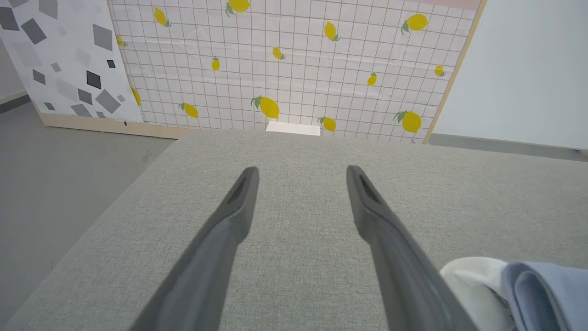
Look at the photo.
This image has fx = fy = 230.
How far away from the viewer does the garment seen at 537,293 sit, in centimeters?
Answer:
14.2 cm
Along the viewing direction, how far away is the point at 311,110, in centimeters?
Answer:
88.9 cm
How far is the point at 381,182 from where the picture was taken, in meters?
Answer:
0.315 m
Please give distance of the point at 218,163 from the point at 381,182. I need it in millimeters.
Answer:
237 mm
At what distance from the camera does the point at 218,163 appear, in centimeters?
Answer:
34.0 cm
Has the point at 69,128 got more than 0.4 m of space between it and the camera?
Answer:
Yep
